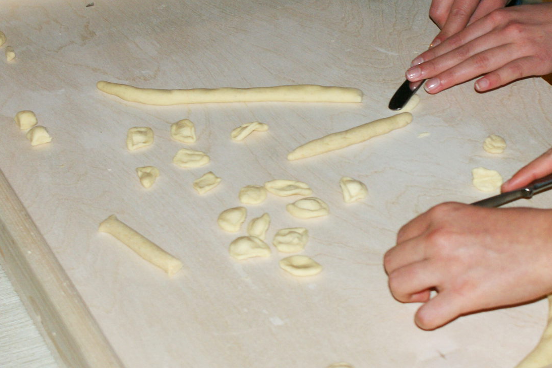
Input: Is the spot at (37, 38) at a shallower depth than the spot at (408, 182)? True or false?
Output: false
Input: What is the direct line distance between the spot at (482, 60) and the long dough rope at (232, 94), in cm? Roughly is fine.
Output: 21 cm
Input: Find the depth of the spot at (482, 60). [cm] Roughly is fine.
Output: 89 cm
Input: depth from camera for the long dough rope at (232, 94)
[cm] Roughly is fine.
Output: 86 cm
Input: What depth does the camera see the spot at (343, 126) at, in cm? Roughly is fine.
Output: 84 cm
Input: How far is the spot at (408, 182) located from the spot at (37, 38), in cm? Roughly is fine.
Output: 37 cm
